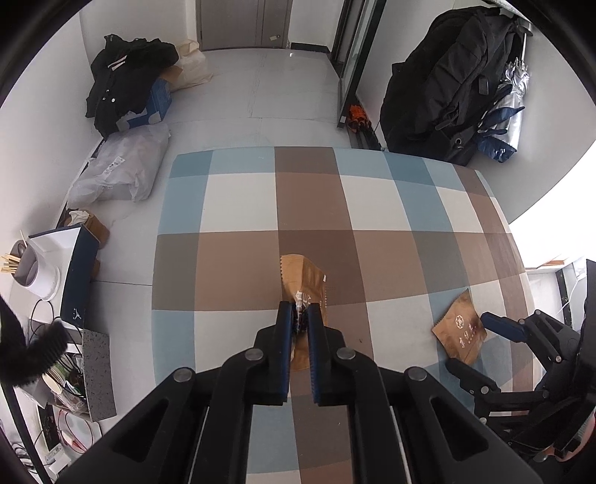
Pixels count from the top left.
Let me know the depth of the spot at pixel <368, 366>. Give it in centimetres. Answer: The spot at pixel <368, 366> sits about 6.7 cm away.
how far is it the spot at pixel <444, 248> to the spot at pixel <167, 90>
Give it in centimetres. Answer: Just about 133.3 cm.
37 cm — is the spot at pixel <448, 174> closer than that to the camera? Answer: Yes.
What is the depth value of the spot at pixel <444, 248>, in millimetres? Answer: 202 mm from the camera.
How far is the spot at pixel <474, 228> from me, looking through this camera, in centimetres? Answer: The spot at pixel <474, 228> sits about 22.1 cm away.
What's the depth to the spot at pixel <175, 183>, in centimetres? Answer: 19.0 cm from the camera.
